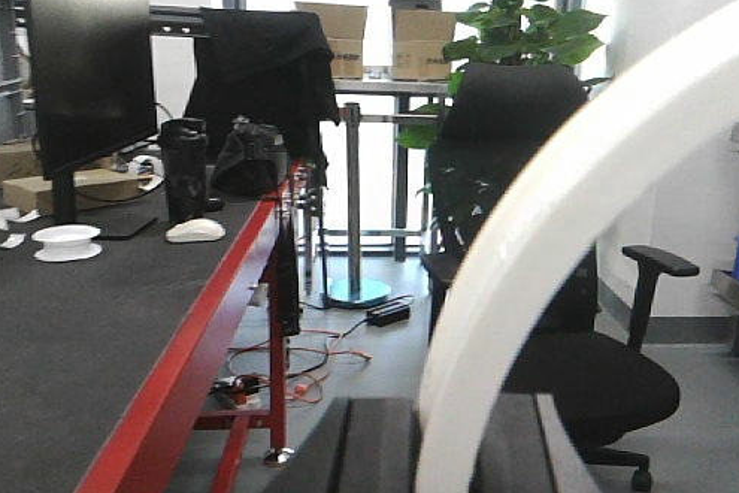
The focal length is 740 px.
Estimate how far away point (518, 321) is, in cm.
8.0
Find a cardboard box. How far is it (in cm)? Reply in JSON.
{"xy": [420, 32], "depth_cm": 295.9}
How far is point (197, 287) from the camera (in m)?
1.17
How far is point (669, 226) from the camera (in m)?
2.67
